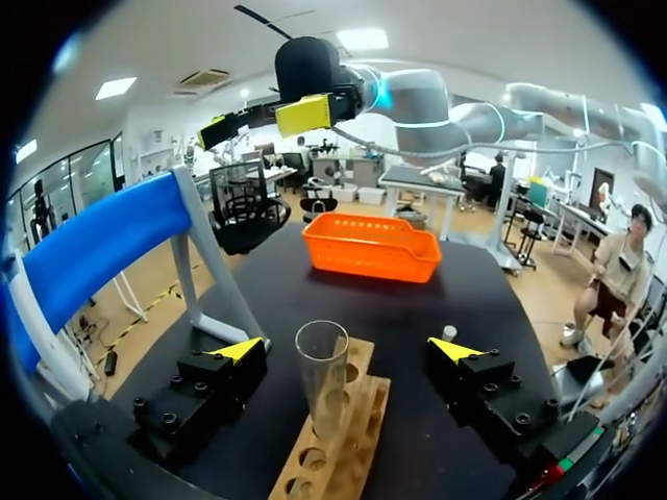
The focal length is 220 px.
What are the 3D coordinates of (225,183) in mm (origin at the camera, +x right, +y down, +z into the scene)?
(-891, -580, 1425)

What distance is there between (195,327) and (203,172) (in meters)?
5.07

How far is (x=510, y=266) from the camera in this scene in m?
1.79

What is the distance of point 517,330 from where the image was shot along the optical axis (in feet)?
1.05

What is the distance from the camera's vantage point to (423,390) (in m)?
0.25

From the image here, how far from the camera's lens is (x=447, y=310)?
0.39m

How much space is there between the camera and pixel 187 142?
3344 mm

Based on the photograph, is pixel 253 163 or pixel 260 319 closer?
pixel 260 319

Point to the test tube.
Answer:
(321, 380)

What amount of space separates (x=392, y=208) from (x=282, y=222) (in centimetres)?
93.1

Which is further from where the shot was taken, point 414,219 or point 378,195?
point 378,195

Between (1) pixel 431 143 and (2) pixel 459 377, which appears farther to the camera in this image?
(1) pixel 431 143

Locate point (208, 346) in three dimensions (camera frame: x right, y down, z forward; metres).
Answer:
(-0.221, 0.140, 0.294)

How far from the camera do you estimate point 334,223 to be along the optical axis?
0.58 meters

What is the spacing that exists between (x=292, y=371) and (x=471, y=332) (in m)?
0.30

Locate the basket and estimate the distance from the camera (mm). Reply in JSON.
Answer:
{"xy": [370, 255], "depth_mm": 442}

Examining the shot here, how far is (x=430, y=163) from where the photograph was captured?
1.097ft

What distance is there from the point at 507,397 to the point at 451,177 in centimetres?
199.5

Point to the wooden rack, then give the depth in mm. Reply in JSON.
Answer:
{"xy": [349, 443], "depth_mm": 169}

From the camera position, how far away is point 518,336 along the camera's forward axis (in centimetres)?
30.6
